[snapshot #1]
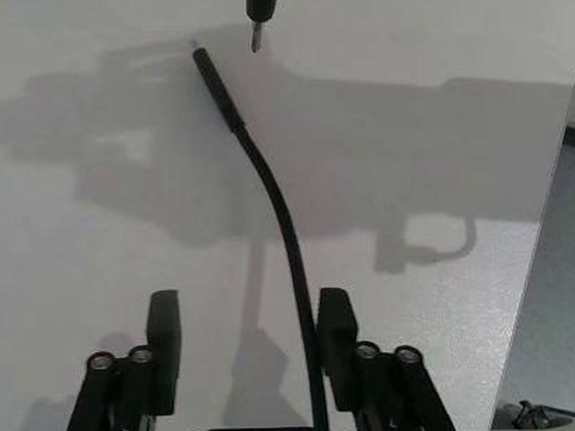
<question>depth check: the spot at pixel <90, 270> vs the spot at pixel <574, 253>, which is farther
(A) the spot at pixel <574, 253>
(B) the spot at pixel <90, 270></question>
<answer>(A)</answer>
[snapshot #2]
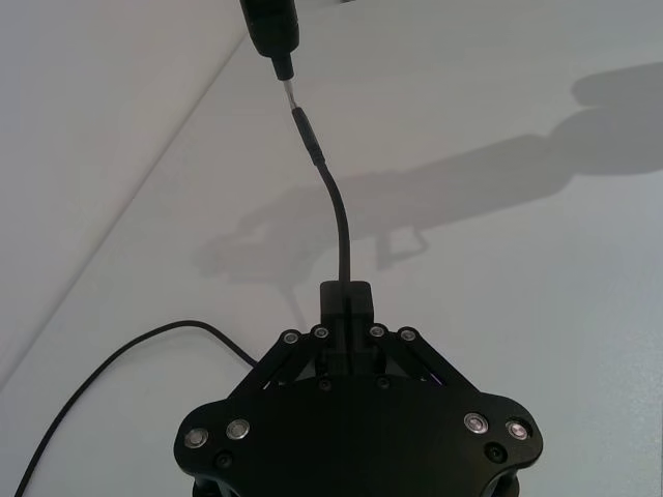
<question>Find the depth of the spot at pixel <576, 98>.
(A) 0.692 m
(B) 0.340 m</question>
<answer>(B)</answer>
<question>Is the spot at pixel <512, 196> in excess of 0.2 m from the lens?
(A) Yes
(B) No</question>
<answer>(A)</answer>
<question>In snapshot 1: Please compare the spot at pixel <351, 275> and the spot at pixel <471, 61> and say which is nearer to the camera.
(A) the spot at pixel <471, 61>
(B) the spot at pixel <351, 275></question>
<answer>(B)</answer>
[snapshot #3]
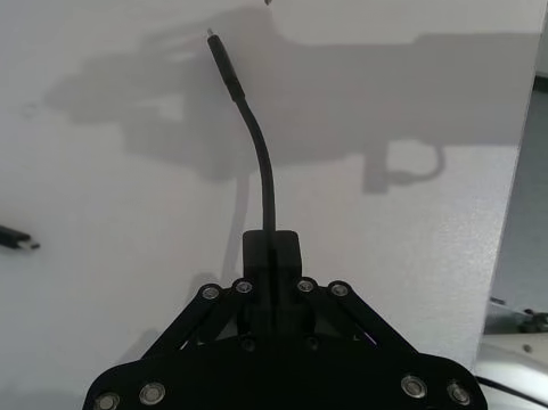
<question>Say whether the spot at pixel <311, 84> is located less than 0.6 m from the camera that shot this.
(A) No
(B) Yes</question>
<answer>(B)</answer>
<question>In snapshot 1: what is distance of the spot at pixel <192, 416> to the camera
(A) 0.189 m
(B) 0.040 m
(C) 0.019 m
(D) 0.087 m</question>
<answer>(A)</answer>
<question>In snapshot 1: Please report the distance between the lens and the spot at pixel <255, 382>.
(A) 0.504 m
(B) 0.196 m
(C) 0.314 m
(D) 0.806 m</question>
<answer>(B)</answer>
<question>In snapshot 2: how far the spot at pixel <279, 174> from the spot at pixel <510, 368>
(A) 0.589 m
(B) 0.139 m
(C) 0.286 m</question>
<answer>(C)</answer>
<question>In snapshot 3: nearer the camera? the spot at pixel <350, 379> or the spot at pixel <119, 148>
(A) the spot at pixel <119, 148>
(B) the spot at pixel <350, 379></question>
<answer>(B)</answer>
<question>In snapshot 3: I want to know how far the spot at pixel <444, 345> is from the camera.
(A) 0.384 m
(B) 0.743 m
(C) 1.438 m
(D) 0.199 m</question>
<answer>(D)</answer>
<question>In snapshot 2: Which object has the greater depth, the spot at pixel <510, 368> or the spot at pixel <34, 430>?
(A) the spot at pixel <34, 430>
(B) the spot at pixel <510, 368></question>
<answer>(A)</answer>
